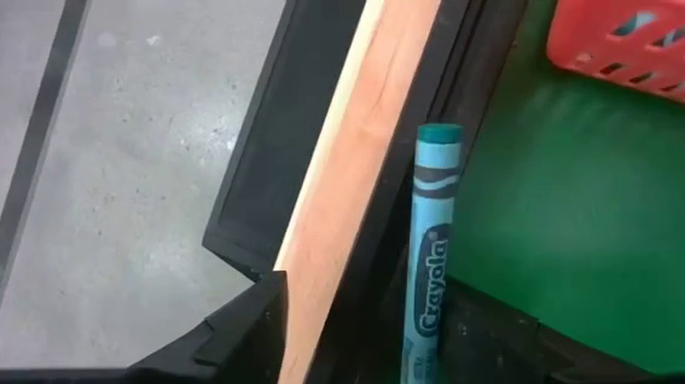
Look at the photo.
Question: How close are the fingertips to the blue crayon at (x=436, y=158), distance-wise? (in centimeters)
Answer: 4.6 cm.

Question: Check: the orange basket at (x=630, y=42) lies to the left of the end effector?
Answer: Nope.

